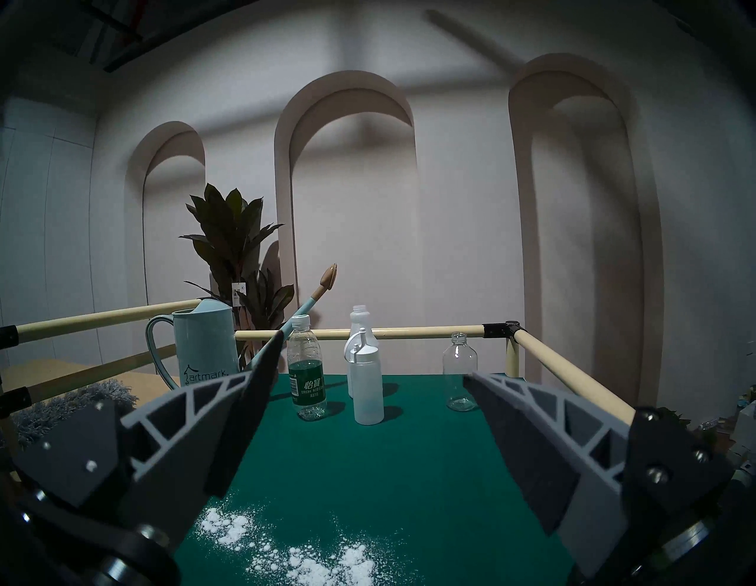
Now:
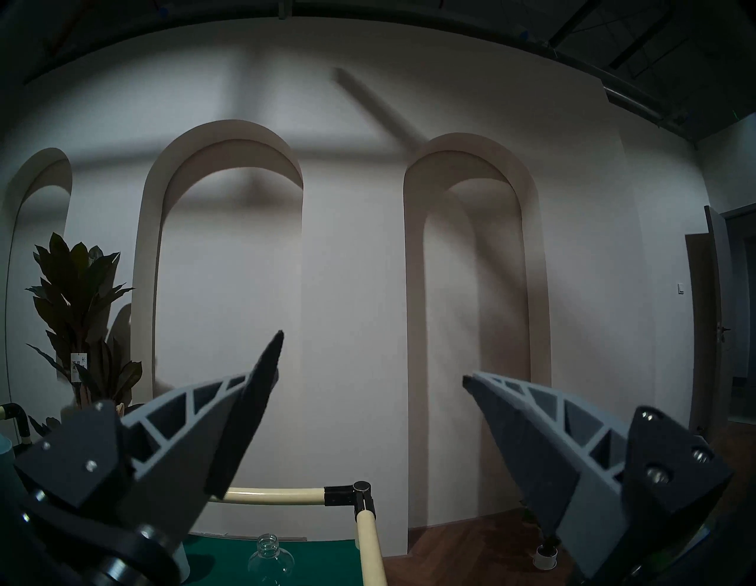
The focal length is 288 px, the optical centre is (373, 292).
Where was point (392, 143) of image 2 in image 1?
[491, 69]
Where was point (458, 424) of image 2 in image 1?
[571, 341]
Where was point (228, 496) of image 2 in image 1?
[410, 333]
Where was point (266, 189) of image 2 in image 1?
[377, 131]
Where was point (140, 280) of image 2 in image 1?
[282, 221]
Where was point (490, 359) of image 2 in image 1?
[606, 278]
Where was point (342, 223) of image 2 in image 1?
[453, 150]
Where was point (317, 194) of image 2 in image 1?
[426, 128]
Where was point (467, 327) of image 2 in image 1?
[580, 245]
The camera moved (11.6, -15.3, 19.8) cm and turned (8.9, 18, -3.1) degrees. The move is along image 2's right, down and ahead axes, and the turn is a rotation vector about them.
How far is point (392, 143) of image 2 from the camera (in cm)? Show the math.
Same point in image 1: (491, 69)
Lens distortion: too large to triangulate
Depth ≈ 145.7 cm
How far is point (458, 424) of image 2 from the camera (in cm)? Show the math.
Same point in image 1: (571, 341)
Lens distortion: too large to triangulate
Depth ≈ 155.4 cm
